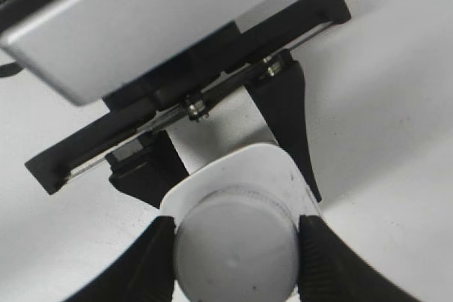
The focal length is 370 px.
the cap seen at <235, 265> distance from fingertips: 1.8 centimeters
